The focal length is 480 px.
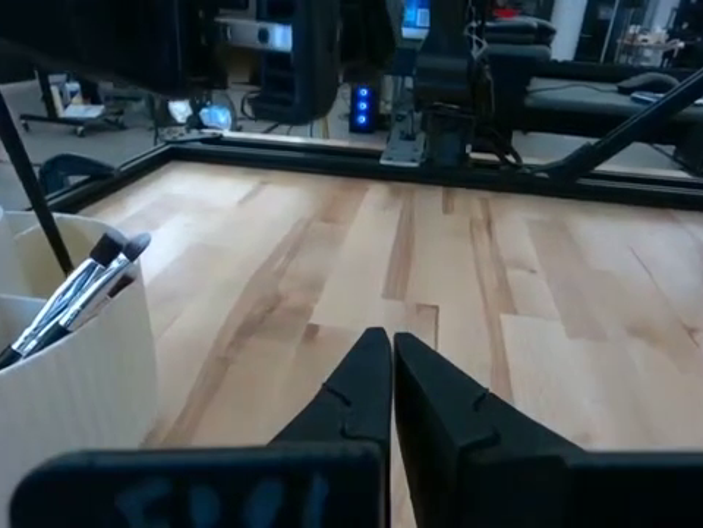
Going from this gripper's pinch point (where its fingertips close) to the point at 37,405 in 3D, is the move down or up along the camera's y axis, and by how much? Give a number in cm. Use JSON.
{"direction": "down", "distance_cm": 2.5}

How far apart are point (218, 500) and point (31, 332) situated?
0.16 metres

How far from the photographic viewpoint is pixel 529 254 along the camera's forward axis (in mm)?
431

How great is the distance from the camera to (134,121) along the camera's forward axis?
3796 mm

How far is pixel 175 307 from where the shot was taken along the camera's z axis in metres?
0.33

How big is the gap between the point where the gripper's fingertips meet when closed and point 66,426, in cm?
12.6

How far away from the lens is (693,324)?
0.34 m

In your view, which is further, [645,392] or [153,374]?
[645,392]

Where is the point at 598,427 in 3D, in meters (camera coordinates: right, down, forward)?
(0.131, 0.087, 0.249)

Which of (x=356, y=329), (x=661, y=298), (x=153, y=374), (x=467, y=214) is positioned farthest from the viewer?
(x=467, y=214)

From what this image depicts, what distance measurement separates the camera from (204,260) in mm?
393

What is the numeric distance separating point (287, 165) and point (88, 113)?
3.77 metres

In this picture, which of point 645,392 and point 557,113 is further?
point 557,113

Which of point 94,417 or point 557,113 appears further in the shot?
point 557,113

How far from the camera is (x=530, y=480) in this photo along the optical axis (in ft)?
0.14

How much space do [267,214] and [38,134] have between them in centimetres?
393.8

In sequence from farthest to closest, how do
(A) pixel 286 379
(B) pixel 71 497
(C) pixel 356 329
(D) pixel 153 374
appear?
(C) pixel 356 329 > (A) pixel 286 379 > (D) pixel 153 374 > (B) pixel 71 497

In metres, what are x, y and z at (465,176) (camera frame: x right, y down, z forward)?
(0.138, -0.106, 0.578)

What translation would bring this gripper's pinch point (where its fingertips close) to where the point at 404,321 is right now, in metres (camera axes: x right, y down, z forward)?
(0.027, 0.020, 0.219)

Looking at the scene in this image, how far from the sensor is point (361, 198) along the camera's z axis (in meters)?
0.54

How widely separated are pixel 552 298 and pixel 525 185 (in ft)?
0.81

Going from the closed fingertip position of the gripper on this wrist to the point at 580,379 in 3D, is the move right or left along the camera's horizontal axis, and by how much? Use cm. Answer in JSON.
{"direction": "right", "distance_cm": 12.8}

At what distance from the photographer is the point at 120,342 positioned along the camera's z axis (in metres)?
0.18

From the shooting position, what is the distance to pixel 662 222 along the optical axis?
51.4 cm

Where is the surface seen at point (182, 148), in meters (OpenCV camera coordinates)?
(-0.224, -0.152, 0.628)

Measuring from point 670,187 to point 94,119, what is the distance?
13.092 feet

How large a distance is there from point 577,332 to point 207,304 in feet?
0.85
